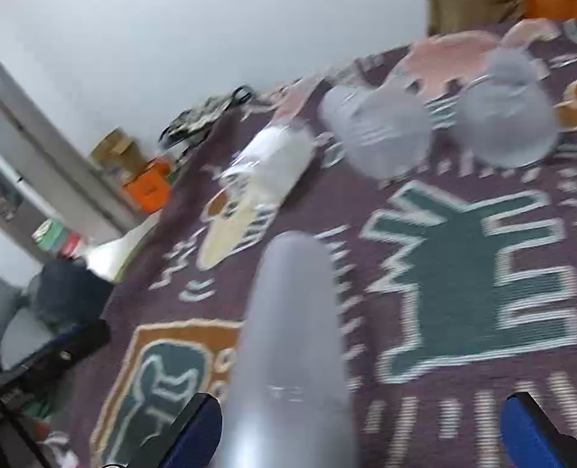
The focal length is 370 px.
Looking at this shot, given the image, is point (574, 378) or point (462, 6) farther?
point (462, 6)

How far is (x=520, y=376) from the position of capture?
0.543ft

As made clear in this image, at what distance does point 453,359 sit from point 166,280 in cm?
35.1

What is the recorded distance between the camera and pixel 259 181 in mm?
371

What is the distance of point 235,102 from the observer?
1902mm

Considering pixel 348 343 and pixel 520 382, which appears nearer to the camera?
pixel 520 382

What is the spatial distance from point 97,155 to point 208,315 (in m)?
2.61

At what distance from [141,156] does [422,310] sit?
8.826 ft

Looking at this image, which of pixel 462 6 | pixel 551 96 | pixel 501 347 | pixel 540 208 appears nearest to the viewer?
pixel 501 347

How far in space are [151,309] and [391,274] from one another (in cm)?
29.0

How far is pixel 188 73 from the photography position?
1.99 meters

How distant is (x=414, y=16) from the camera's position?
1446 mm

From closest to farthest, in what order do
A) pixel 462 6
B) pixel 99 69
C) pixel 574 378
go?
pixel 574 378 → pixel 462 6 → pixel 99 69

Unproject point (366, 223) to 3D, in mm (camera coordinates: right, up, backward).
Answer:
(67, 10, -317)

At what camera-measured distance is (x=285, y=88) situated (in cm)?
57.5

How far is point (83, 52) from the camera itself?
196.8 centimetres

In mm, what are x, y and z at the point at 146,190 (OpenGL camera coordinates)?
(-1065, 349, -2646)

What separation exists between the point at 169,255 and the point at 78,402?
0.22 metres

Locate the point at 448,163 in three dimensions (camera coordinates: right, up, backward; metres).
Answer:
(0.141, 0.068, -0.314)

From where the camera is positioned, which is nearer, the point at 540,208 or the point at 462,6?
the point at 540,208

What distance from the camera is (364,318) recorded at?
252 millimetres

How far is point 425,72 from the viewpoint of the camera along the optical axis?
44.5cm

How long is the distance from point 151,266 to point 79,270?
46.97 inches
